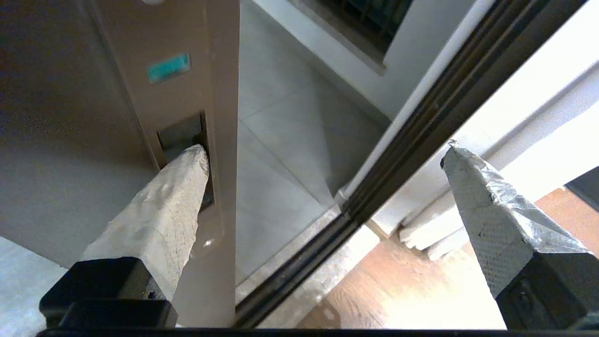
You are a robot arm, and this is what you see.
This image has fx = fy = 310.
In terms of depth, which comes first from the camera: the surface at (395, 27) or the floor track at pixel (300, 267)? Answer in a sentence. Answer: The floor track at pixel (300, 267) sits closer.
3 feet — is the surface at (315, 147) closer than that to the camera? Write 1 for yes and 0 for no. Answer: 0
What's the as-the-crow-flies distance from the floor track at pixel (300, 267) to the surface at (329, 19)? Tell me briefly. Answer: Roughly 3.8 feet.
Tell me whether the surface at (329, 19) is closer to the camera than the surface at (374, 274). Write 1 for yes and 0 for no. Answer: 0
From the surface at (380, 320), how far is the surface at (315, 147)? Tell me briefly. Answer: 2.5 feet
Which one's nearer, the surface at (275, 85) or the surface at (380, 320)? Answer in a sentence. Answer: The surface at (380, 320) is the nearer one.
